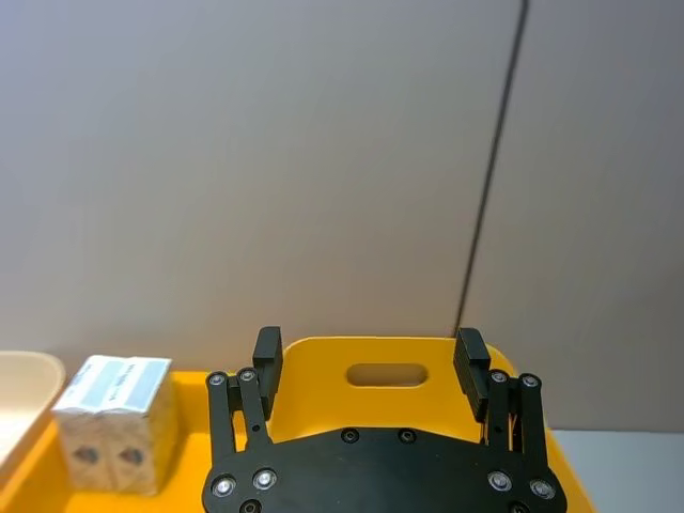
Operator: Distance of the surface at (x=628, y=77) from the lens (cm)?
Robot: Approximately 29.2 centimeters.
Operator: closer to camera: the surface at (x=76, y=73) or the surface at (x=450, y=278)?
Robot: The surface at (x=76, y=73).
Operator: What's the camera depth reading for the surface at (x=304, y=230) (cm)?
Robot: Approximately 34.5 centimeters.
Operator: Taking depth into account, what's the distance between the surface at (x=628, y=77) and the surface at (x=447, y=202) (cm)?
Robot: Approximately 15.0 centimeters.
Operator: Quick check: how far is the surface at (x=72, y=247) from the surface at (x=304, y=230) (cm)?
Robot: Approximately 19.7 centimeters.
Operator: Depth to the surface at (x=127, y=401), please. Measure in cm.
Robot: Approximately 32.3 centimeters.
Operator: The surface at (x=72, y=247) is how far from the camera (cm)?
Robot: Approximately 35.0 centimeters.
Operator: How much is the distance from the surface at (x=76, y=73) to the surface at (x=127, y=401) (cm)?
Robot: Approximately 24.3 centimeters.
